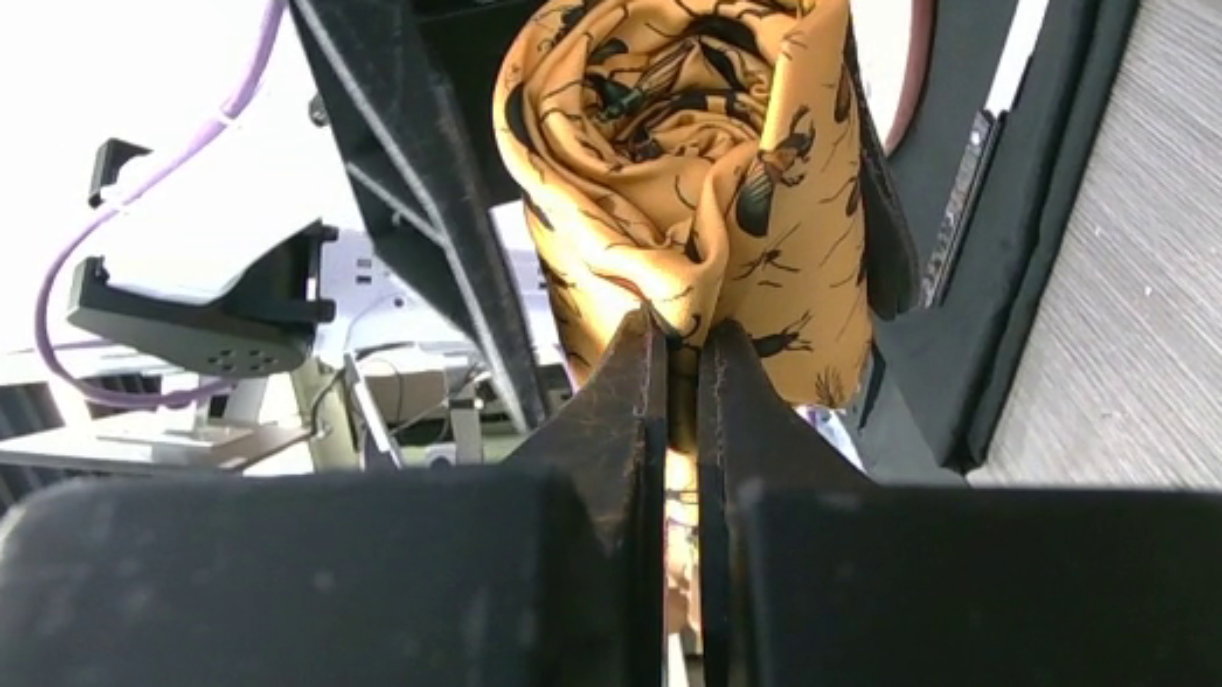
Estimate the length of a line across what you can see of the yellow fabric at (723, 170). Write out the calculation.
Real size ~ 5.4 cm
Edge pixels: (519, 183), (857, 162)
Size in pixels = sqrt((857 - 519)**2 + (183 - 162)**2) = 339 px
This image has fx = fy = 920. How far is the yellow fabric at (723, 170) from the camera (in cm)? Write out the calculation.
Depth = focal length * real size / size in pixels = 920 * 5.4 / 339 = 14.7 cm
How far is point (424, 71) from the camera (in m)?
0.166
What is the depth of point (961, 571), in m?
0.032
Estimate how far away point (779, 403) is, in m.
0.100
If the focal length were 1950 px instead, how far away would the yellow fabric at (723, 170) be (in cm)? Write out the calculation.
Depth = focal length * real size / size in pixels = 1950 * 5.4 / 339 = 31.1 cm
